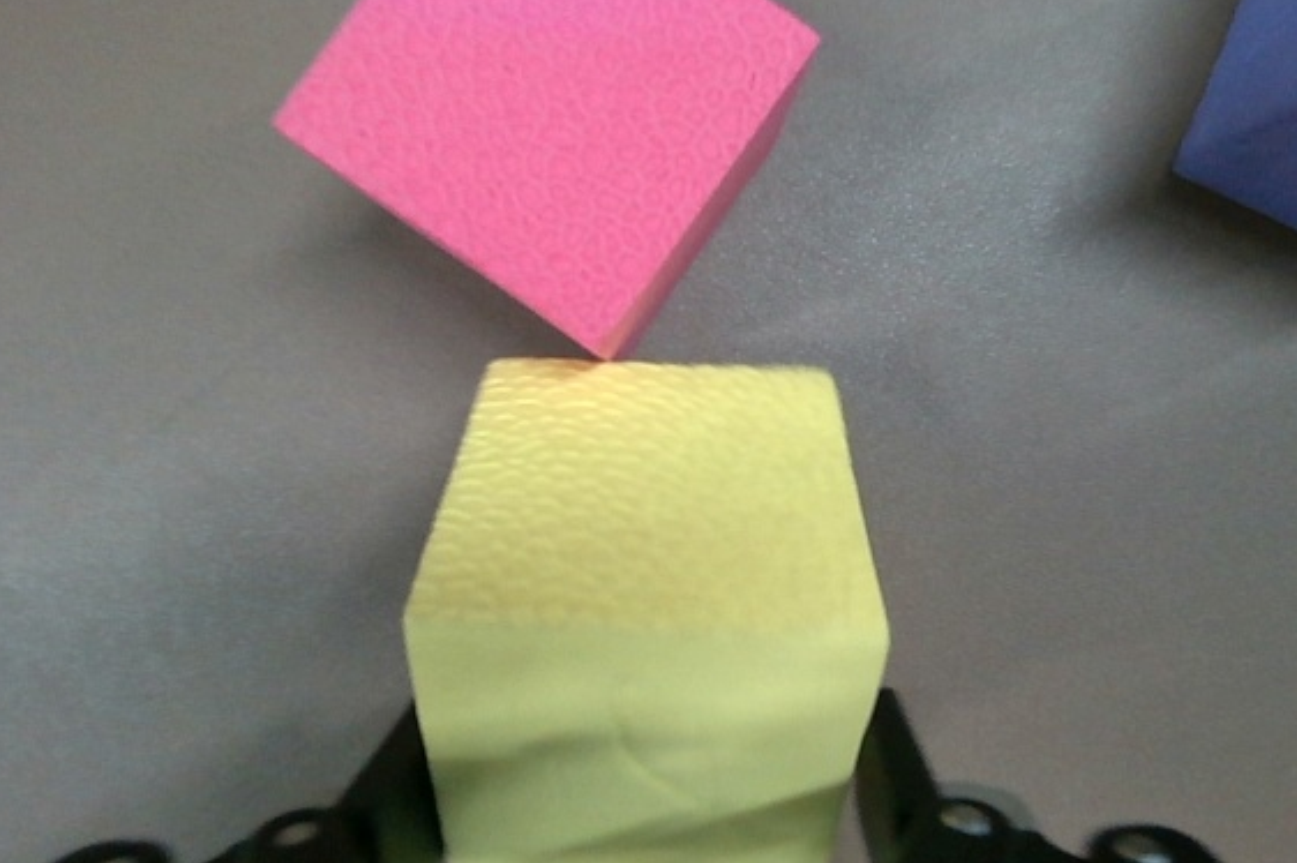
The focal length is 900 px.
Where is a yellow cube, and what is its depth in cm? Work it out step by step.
Position in the image: (647, 633)
Opposite edges: (405, 620), (884, 628)
Apparent span = √((884 - 405)² + (628 - 620)²) = 479 px
Physical span ≈ 5.9 cm
Distance from the camera = focal length × physical span / apparent span = 900 × 5.9 / 479 = 11.1 cm
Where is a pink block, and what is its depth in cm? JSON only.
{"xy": [550, 81], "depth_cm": 13.4}
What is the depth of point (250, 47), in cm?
19.0
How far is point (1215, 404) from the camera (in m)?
0.198
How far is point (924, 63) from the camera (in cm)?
19.6
